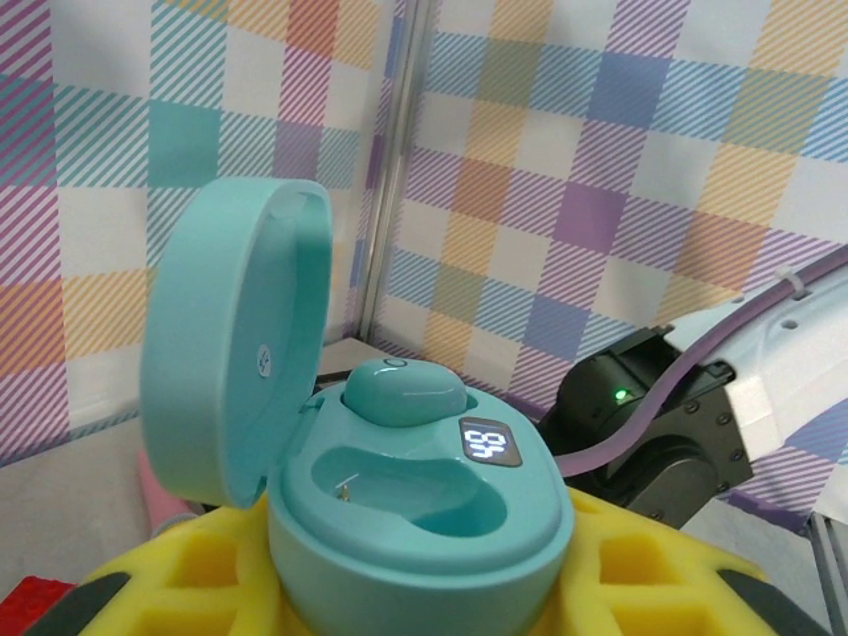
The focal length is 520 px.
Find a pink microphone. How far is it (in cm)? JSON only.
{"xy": [168, 510], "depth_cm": 42.9}
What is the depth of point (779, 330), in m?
0.228
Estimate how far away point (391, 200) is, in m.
0.896
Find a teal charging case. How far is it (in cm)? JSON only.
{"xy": [422, 513], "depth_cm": 6.6}
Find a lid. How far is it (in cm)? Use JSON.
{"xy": [260, 290], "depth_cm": 7.9}
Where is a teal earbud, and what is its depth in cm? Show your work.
Position in the image: (392, 391)
Opposite edges: (346, 387), (467, 400)
Size in pixels = √((467 − 346)² + (400 − 387)²) = 122 px
Actual size ≈ 2.0 cm
Depth = focal length × actual size ÷ size in pixels = 520 × 2.0 ÷ 122 = 8.5 cm
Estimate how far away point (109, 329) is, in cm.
55.7
